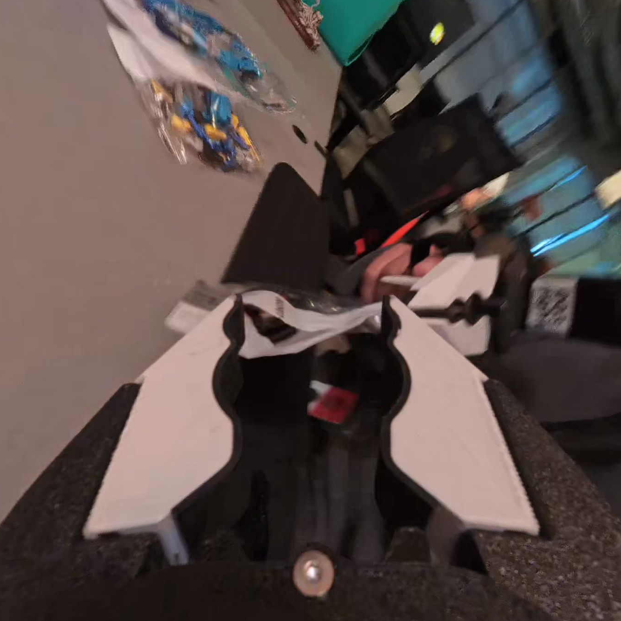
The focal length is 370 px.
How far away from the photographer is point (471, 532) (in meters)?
0.059

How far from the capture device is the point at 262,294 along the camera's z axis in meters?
0.148

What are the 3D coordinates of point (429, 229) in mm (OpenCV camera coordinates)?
(641, -426, 1991)

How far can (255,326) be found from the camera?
6.17 inches

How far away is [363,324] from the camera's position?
17.5 cm

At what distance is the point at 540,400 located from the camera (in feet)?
1.045

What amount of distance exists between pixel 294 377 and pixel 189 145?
0.233 metres

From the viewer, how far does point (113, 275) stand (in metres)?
0.223

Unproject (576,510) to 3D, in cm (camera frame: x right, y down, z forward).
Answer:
(4.6, 3.4, 6.0)

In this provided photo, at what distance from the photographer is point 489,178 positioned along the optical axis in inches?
45.91

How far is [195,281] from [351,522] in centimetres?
21.6

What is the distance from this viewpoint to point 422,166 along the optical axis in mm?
1328

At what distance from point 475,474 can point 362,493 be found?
10.30 inches

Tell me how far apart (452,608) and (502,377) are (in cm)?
34.9

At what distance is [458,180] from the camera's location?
122.3 centimetres

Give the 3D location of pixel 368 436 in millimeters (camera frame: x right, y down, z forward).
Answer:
(55, 118, 338)
